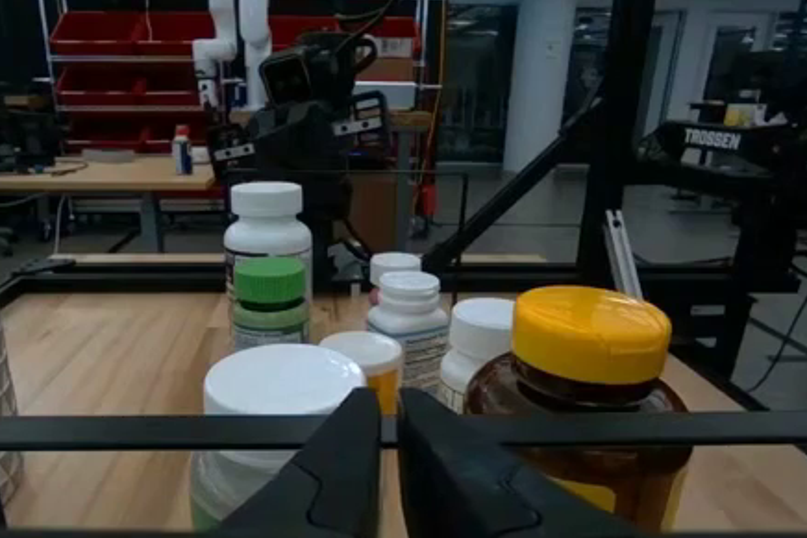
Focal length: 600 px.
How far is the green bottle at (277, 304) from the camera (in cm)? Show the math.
Real size ≈ 4.2 cm
Endpoints: (235, 304), (306, 304)
Size in the image = 306 - 235 = 71 px
Distance = focal length · real size / size in the image = 600 · 4.2 / 71 = 35.5 cm
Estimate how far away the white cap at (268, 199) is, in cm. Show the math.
Real size ≈ 5.0 cm
Endpoints: (232, 199), (302, 199)
Size in the image = 302 - 232 = 70 px
Distance = focal length · real size / size in the image = 600 · 5.0 / 70 = 42.9 cm
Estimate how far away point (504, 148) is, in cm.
526.8
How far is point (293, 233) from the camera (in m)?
0.43
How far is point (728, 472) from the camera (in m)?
0.41
